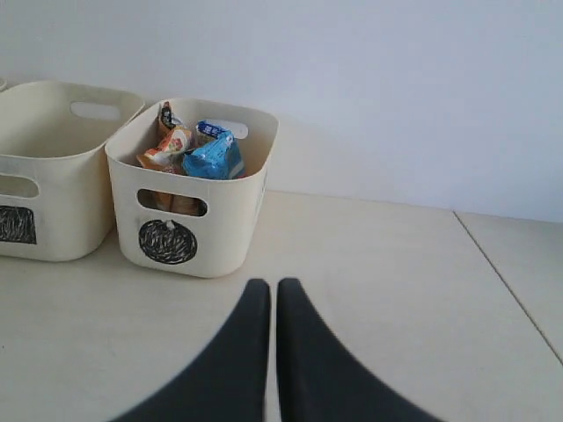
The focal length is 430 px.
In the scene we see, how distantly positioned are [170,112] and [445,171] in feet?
1.47

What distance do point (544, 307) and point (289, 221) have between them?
1.159 feet

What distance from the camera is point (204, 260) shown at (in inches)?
19.72

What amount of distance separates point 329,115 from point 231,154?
179 millimetres

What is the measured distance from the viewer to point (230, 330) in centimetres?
8.7

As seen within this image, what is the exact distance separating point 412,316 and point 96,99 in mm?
534

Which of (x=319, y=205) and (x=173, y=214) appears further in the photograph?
(x=319, y=205)

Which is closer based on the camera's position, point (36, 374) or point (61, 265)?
point (36, 374)

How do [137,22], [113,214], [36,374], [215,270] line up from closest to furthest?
[36,374], [215,270], [113,214], [137,22]

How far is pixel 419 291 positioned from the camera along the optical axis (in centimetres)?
55.5

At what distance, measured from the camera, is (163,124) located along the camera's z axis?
23.62 inches

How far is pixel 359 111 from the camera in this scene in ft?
2.17

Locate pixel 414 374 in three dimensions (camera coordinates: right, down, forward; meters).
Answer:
(0.135, 0.183, 0.440)

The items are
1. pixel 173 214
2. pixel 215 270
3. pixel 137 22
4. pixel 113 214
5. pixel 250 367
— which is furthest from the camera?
pixel 137 22

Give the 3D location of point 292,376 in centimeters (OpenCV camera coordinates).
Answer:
(0.2, 3.1, 7.3)

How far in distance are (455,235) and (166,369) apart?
19.00 inches

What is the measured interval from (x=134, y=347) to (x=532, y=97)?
634 millimetres

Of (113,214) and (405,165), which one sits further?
(405,165)

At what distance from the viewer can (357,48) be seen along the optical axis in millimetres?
613

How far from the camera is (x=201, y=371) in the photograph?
0.07 metres

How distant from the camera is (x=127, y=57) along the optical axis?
2.043 ft

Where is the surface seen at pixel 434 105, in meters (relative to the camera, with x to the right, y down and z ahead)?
(0.232, -0.130, 0.657)

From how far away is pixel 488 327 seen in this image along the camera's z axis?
1.684 feet
